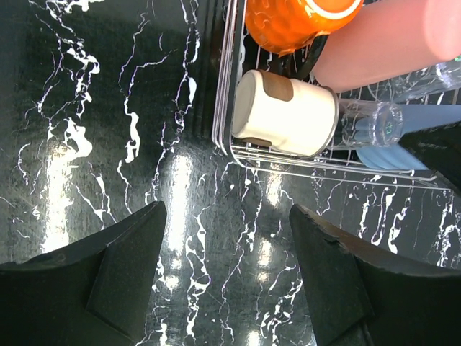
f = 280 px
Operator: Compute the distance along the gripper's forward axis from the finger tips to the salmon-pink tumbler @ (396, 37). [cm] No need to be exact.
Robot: About 16 centimeters along the axis.
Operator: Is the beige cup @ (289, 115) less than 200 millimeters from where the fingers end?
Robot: yes
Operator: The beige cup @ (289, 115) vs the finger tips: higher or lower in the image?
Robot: In the image, the beige cup @ (289, 115) appears higher than the finger tips.
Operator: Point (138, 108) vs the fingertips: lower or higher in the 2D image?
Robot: In the 2D image, point (138, 108) appears higher than the fingertips.
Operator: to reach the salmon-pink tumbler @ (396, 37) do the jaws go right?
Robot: yes
